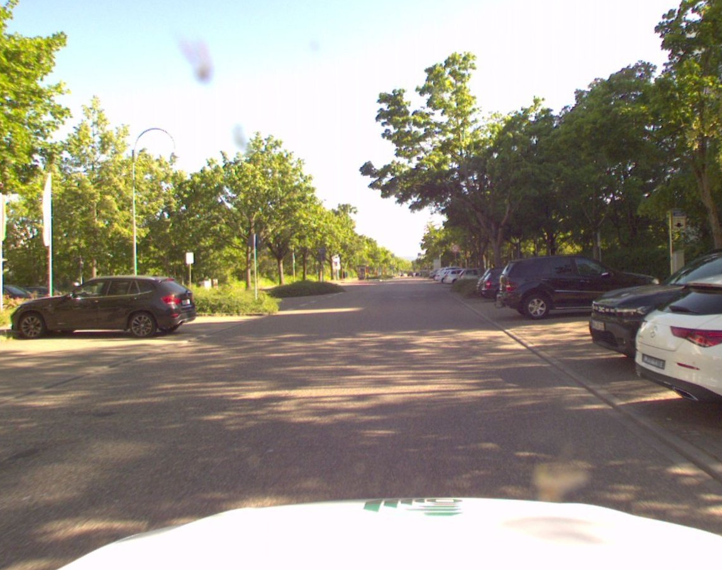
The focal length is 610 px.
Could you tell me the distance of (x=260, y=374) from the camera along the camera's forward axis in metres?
9.20

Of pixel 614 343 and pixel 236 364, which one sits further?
pixel 236 364

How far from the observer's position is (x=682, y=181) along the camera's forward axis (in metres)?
19.9

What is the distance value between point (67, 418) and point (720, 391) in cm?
664

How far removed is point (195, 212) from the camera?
44.9 meters

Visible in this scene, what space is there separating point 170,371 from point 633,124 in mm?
13250

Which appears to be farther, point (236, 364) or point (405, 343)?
point (405, 343)

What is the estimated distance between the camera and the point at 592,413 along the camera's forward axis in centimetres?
621

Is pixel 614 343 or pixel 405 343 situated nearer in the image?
pixel 614 343

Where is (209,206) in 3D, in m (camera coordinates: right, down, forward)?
(-9.89, -5.13, 40.85)

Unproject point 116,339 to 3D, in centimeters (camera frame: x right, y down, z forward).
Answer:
(-575, 125, 1493)

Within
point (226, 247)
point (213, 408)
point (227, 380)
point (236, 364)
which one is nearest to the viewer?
point (213, 408)

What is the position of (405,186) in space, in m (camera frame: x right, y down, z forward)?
(2.54, -5.42, 33.70)

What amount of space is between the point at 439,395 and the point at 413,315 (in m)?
12.5

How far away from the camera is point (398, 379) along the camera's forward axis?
28.1 ft

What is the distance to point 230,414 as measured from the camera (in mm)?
6699

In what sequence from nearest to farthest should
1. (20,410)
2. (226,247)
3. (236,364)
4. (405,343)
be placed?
(20,410)
(236,364)
(405,343)
(226,247)

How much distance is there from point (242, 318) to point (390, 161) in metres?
12.8

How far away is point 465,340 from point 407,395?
18.2 feet

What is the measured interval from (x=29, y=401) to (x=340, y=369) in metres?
4.09

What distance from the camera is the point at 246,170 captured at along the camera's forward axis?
41033 mm

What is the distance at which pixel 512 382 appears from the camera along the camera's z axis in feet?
26.3

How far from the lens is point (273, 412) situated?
677 cm
